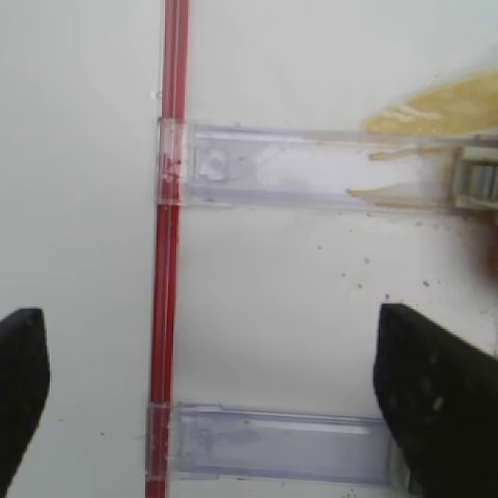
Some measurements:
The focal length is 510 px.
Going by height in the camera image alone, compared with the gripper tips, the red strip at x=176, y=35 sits higher.
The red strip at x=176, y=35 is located 6 inches from the end effector's fingertips.
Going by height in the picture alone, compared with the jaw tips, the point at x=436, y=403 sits lower.
